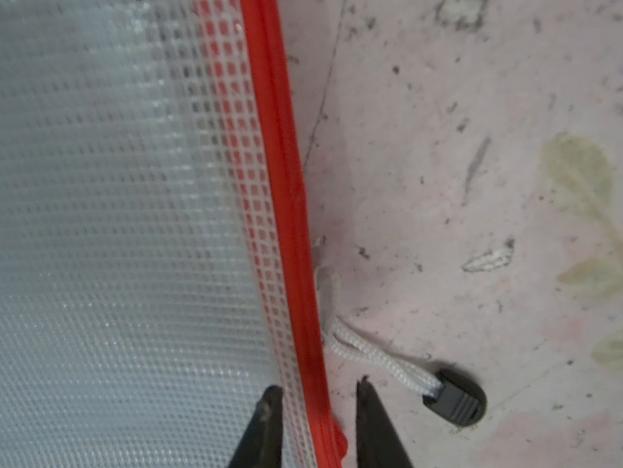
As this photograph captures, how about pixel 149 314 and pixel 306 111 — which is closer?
pixel 306 111

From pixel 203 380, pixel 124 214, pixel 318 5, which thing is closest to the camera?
pixel 318 5

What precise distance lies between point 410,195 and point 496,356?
6.1cm

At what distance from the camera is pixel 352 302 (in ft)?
0.358

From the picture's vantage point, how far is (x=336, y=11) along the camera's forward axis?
0.242 feet

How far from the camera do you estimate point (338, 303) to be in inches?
4.31

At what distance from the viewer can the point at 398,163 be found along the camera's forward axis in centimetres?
8.8

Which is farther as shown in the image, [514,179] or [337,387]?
[337,387]

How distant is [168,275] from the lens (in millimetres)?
103

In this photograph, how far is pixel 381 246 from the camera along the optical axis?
0.328 feet

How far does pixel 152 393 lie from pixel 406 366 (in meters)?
0.084

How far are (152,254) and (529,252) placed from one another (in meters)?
0.103

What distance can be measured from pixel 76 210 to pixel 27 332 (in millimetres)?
47

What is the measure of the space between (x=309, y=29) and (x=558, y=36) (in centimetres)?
5.4

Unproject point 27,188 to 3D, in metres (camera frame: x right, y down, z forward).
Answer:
(-0.072, -0.011, 0.093)

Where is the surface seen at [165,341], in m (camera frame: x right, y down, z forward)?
(-0.044, 0.030, 0.113)

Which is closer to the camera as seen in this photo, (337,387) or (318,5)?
(318,5)

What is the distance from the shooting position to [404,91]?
0.081 metres

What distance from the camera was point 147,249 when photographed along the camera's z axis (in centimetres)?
9.9

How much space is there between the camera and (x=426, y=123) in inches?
3.29

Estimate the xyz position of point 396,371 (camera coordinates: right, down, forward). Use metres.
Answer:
(0.028, 0.041, 0.119)

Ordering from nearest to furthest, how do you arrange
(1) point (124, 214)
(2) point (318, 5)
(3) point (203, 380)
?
(2) point (318, 5)
(1) point (124, 214)
(3) point (203, 380)

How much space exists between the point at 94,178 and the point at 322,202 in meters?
0.058
